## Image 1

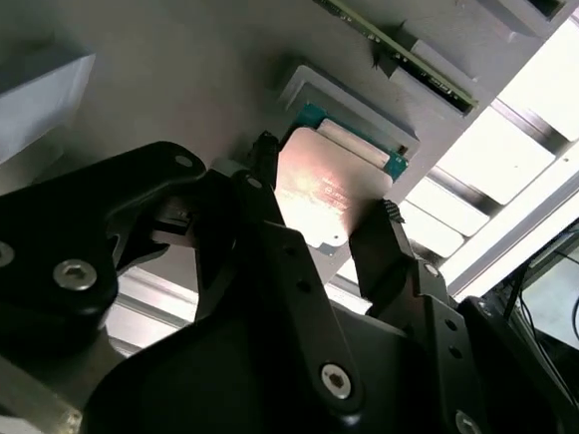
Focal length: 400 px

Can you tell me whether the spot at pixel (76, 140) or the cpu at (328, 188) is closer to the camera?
The cpu at (328, 188)
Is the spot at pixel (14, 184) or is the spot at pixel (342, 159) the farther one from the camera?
The spot at pixel (14, 184)
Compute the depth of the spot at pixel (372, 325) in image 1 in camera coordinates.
8.7cm
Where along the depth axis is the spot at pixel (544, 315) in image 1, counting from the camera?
123.2cm
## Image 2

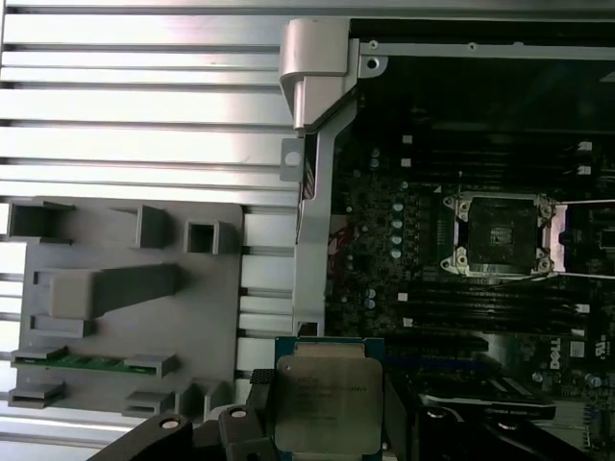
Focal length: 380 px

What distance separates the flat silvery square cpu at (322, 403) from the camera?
15.1cm
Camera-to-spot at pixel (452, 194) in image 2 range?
33.6cm
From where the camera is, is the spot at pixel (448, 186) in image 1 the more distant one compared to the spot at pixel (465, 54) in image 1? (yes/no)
Yes
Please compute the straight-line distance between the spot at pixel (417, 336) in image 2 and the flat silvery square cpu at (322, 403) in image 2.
20.5cm
